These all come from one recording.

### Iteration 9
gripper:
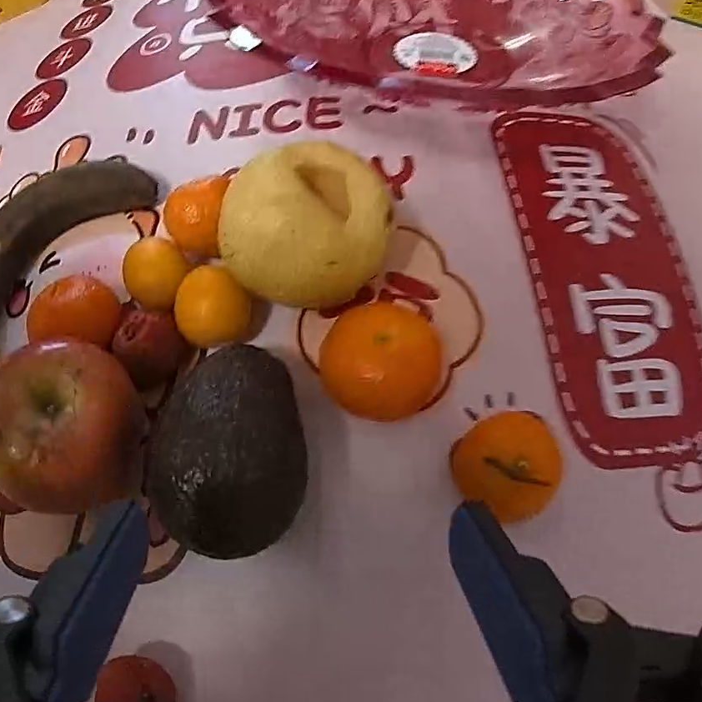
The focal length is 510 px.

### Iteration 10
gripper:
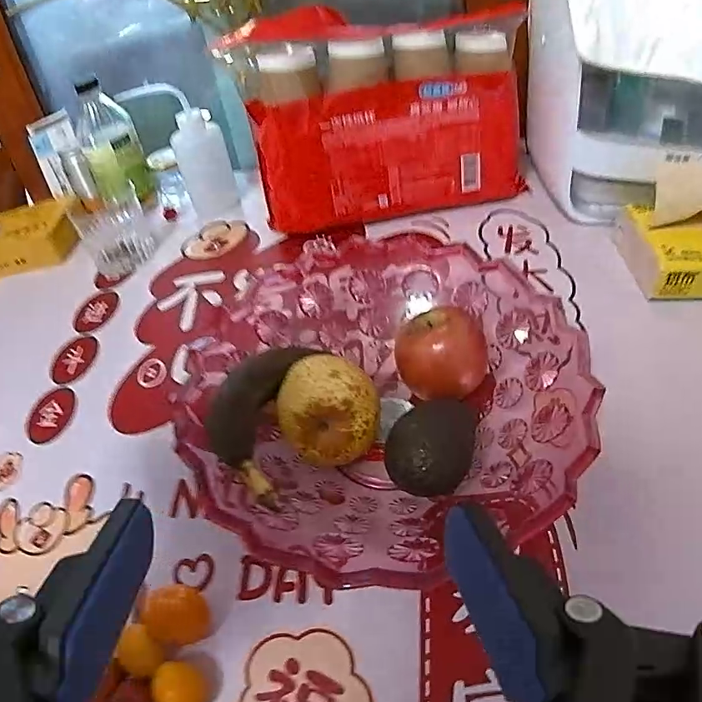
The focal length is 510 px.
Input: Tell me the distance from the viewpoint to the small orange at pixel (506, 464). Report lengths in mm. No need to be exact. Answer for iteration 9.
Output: 155 mm
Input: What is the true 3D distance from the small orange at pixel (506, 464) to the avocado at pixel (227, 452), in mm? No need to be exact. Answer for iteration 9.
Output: 90 mm
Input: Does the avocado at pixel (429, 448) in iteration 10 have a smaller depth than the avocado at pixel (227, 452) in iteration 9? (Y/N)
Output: N
